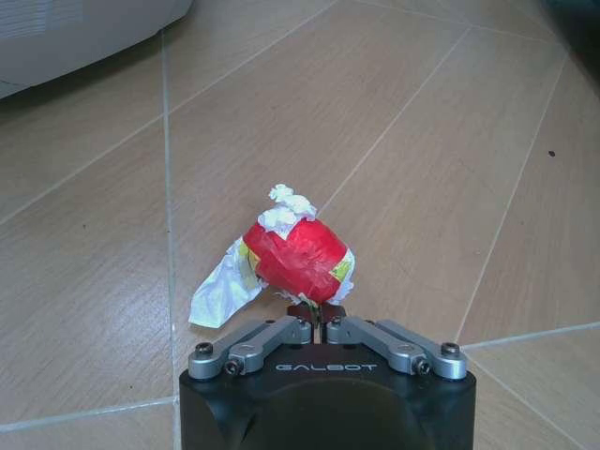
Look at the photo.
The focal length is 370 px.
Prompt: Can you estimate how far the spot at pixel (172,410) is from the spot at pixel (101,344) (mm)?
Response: 55 mm.

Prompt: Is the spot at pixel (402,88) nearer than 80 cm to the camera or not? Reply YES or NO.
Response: YES.

